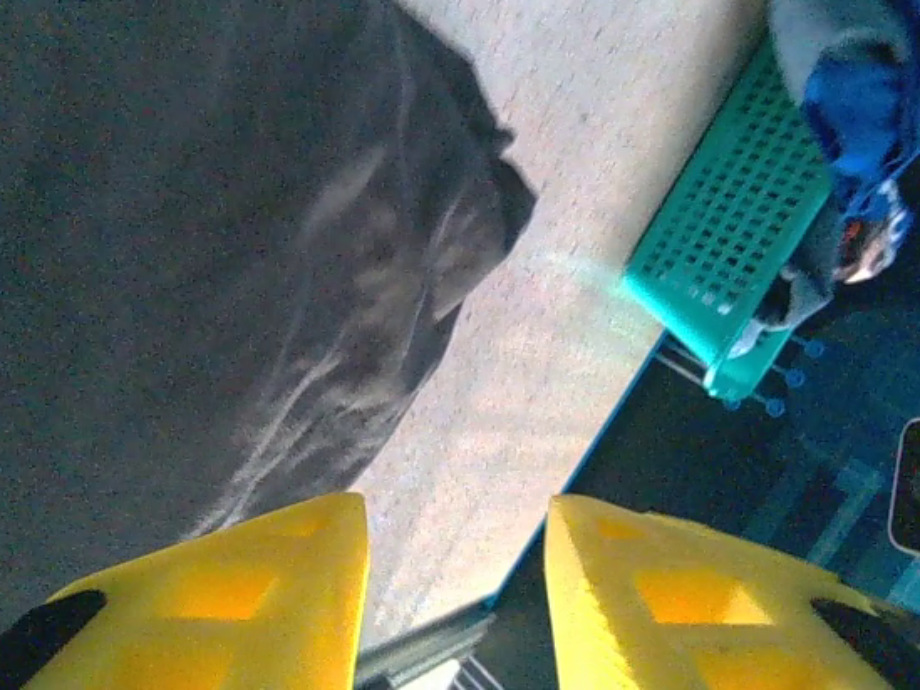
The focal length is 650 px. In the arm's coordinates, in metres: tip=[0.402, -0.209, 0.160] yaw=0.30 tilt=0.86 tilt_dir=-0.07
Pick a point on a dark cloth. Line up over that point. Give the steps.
Dark cloth: at (218, 195)
Going straight down, the gripper lands at: (105, 214)
Gap right in the image ≈ 0.024 m
Gap up in the image ≈ -0.003 m
Image right, in the arm's axes = (cos(yaw), sin(yaw)) = (cos(0.30), sin(0.30)) = (0.955, 0.296)
Image up, in the arm's axes = (-sin(yaw), cos(yaw)) = (-0.296, 0.955)
Move = gap right × image right + gap up × image up = 0.024 × (0.955, 0.296) + (-0.003) × (-0.296, 0.955) = (0.024, 0.004) m
Target = tip + move = (0.402, -0.209) + (0.024, 0.004) = (0.426, -0.205) m
Length of the move = √(0.024² + 0.004²) = 0.024 m
Lined up to begin with (within 0.02 m)? 0.024 ≥ 0.02, so no
